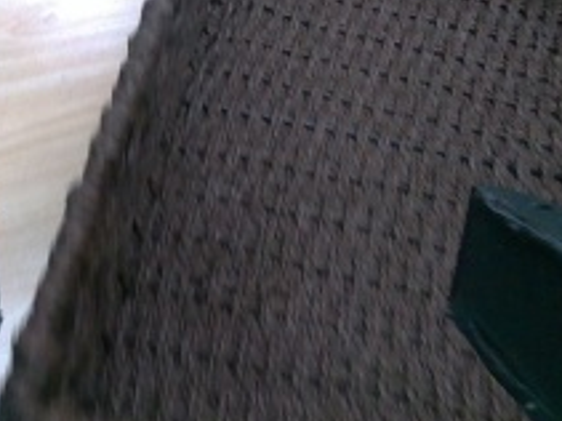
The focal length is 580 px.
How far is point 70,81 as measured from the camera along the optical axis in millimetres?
292

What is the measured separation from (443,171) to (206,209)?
0.120 meters

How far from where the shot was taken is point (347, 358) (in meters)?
0.244

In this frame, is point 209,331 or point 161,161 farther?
point 161,161

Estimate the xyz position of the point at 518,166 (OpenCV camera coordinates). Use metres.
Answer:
(0.115, -0.022, 0.309)

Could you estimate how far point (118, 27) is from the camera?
1.040ft

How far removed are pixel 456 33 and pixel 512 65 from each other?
1.40 inches

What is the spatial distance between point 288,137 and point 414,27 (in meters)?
0.114

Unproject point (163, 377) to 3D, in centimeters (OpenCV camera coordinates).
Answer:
(-4.6, 6.6, 22.3)

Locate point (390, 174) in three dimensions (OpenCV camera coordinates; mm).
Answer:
(52, -18, 297)

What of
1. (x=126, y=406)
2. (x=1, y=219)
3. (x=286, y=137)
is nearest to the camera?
(x=126, y=406)

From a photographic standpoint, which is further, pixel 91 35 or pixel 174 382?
pixel 91 35

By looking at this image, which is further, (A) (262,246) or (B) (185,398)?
(A) (262,246)

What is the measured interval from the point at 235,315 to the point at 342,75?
15.0 cm

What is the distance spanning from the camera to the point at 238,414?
0.222 metres

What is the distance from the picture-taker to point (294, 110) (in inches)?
11.96

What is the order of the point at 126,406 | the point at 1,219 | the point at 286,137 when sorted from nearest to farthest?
1. the point at 126,406
2. the point at 1,219
3. the point at 286,137

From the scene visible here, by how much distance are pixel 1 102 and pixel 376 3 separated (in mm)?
221

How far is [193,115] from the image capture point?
290 millimetres

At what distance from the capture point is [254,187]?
0.276 metres

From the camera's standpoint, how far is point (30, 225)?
0.815ft

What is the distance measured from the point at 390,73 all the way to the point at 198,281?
0.162m

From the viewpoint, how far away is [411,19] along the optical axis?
1.163 ft
